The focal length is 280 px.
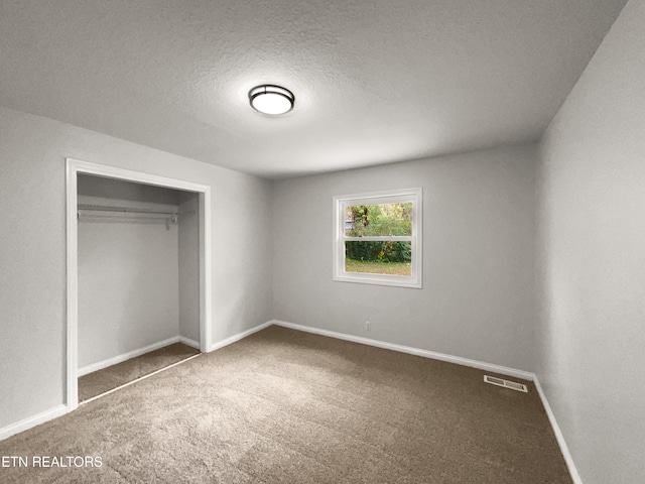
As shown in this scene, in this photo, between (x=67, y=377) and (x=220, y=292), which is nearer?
(x=67, y=377)

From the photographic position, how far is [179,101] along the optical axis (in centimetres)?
197

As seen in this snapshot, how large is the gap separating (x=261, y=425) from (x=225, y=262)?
7.21 feet

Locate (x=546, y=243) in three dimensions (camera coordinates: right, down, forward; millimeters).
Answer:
(1932, 13, 2404)

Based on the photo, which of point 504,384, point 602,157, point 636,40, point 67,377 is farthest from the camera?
point 504,384

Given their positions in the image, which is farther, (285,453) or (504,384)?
(504,384)

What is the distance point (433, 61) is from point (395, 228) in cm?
242

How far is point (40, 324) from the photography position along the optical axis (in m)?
2.22

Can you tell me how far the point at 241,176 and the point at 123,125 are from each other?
176 cm

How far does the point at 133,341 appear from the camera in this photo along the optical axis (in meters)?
3.53

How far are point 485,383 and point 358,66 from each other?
10.0 ft

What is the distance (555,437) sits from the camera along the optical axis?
2.03 meters

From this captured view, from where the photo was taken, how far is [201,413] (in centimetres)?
233

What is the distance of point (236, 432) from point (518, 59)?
3018 millimetres

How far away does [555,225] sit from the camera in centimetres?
213

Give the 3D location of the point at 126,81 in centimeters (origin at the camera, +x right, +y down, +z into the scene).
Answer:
(-121, -99, 172)

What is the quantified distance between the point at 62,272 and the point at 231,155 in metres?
1.91

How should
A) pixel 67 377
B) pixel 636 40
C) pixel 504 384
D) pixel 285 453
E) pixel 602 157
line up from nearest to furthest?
pixel 636 40
pixel 602 157
pixel 285 453
pixel 67 377
pixel 504 384

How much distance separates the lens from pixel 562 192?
1958mm

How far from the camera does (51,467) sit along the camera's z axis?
178 centimetres

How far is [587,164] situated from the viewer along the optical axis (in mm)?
1559

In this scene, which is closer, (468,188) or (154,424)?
(154,424)

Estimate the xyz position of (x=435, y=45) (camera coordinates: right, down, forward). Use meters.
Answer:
(0.56, -0.98, 1.39)
